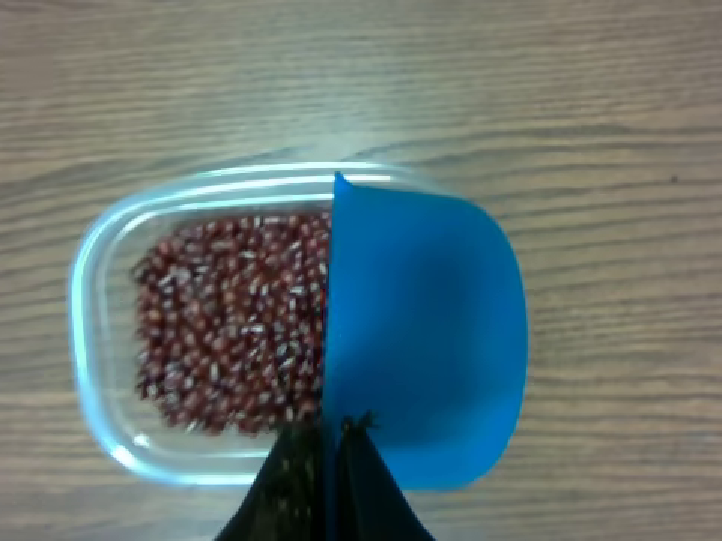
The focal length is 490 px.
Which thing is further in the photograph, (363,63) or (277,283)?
(363,63)

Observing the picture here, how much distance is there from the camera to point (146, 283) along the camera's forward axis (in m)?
0.204

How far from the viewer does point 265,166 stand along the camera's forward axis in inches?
9.66

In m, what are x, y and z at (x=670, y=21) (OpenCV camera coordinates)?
(0.153, -0.124, 0.247)

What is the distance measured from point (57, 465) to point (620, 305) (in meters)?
0.305

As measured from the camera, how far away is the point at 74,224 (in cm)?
24.3

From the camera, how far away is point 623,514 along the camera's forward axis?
26.0cm

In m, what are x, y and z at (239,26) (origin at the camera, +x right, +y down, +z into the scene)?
(-0.061, -0.123, 0.241)

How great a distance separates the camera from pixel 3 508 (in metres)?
0.251

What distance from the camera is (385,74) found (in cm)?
24.4

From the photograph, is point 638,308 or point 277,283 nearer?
point 277,283

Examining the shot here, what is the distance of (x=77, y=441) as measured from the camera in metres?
0.250

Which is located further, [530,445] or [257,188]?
[530,445]

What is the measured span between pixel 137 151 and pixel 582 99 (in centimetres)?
22.6

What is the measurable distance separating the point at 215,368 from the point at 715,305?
248mm

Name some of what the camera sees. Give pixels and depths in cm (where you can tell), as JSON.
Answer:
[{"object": "blue scoop", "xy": [424, 338]}, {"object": "beans", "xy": [229, 325], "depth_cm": 20.1}]

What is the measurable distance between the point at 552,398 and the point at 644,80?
6.58 inches

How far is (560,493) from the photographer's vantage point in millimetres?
259
